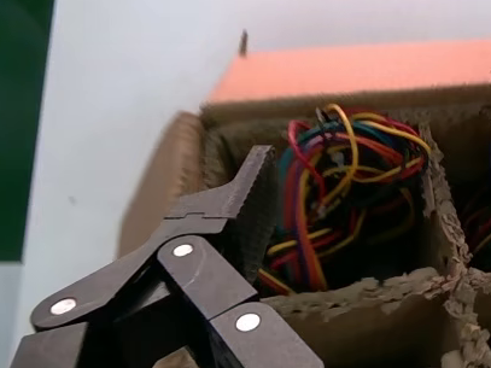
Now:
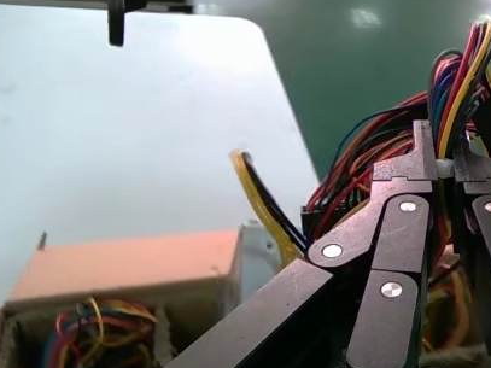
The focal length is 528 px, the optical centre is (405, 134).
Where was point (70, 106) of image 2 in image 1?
out of view
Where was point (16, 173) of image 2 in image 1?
[212, 0]
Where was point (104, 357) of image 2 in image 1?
[349, 200]
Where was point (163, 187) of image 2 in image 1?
[371, 14]
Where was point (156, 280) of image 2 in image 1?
[415, 82]
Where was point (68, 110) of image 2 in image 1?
out of view
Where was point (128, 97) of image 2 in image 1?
out of view
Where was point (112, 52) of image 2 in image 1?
out of view
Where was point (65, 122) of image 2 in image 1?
out of view
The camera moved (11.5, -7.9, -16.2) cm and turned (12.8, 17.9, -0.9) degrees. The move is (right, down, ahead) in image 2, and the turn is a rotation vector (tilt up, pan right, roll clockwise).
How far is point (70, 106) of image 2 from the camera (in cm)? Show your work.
In image 1: out of view, so can't triangulate
Depth by eye ≈ 75.7 cm
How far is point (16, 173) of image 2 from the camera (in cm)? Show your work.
In image 1: (212, 0)
Lens distortion: too large to triangulate
Depth by eye ≈ 66.0 cm
